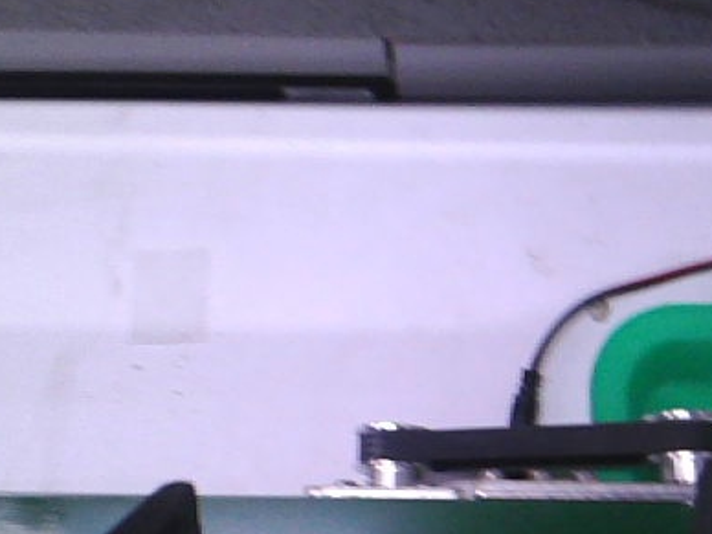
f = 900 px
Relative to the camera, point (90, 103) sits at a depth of 40.5 centimeters.
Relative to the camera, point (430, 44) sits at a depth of 33.6 centimeters.
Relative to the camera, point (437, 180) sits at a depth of 37.9 centimeters.
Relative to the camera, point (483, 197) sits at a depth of 37.3 centimeters.
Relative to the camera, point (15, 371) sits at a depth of 35.5 centimeters.
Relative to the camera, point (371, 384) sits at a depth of 34.6 centimeters.
